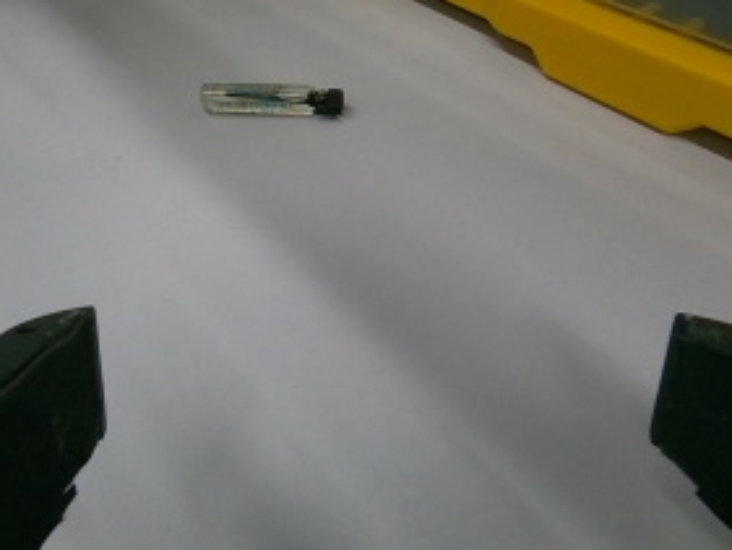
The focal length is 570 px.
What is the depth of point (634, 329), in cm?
14.4
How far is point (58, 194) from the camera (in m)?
0.193
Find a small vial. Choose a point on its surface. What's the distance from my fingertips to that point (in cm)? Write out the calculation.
Where the fingertips would meet: pixel (364, 317), depth ≈ 11.2 cm
Small vial: pixel (280, 100), depth ≈ 20.4 cm
Forward = object depth - fingertip depth = 20.4 - 11.2 = 9.2 cm
Right of the fingertips ≈ -2.3 cm
Down from the fingertips ≈ -7.3 cm
Straight-line distance = sqrt(forward^2 + right^2 + down^2) = sqrt(9.2^2 + (-2.3)^2 + (-7.3)^2) = 12.0 cm
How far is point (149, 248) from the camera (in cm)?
17.4
